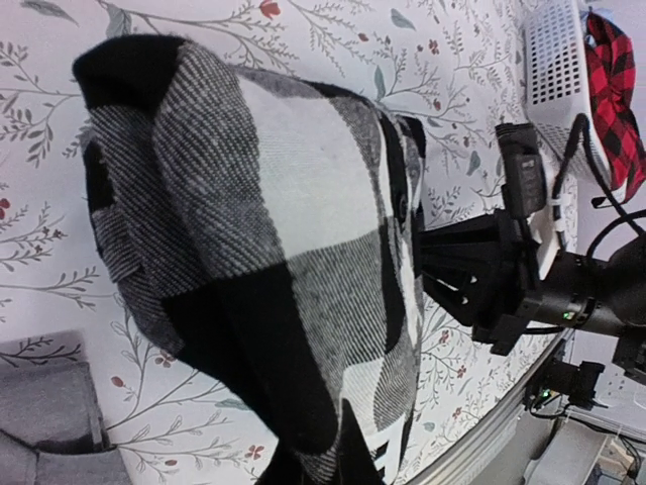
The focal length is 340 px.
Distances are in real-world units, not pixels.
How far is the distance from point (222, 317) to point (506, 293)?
20.0 centimetres

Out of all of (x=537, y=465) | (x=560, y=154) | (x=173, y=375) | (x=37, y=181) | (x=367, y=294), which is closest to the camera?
(x=367, y=294)

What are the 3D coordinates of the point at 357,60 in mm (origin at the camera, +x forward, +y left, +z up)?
(235, -29, 134)

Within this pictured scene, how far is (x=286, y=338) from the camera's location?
0.197 feet

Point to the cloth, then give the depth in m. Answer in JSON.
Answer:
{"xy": [293, 232], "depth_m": 0.062}

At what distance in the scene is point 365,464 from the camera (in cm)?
6.1

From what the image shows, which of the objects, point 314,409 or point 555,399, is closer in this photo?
point 314,409

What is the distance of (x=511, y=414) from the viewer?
48.3 cm

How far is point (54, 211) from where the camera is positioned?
139mm

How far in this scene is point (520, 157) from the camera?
0.162 meters

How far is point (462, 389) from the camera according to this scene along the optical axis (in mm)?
365

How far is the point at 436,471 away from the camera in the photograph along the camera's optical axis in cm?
36.6

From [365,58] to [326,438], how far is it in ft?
0.833

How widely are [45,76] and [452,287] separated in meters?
0.296

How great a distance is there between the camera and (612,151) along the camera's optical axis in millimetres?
378

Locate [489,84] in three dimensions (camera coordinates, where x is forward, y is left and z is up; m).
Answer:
(0.341, -0.197, 0.179)

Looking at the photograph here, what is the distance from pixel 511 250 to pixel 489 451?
46.1 cm
